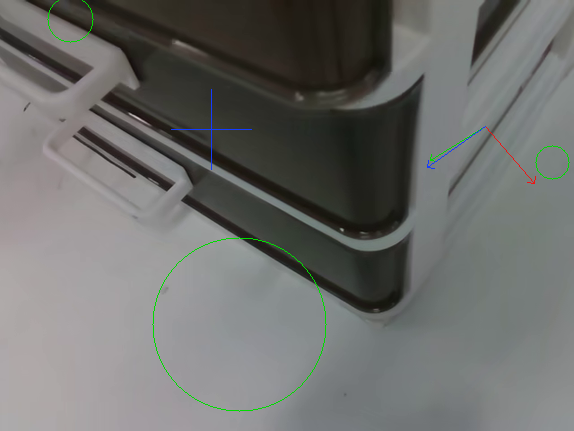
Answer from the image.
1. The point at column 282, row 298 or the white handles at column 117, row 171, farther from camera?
white handles at column 117, row 171
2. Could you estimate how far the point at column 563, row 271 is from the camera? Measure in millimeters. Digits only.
311
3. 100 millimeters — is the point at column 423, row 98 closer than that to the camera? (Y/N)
N
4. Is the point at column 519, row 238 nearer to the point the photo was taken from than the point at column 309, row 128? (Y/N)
N
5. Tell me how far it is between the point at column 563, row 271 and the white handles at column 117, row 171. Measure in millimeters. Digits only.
283
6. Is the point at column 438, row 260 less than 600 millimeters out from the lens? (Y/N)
Y
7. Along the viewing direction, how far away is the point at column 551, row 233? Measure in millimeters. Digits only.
319
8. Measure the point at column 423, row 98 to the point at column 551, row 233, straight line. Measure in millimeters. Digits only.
205
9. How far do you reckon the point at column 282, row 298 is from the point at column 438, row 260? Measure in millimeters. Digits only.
91
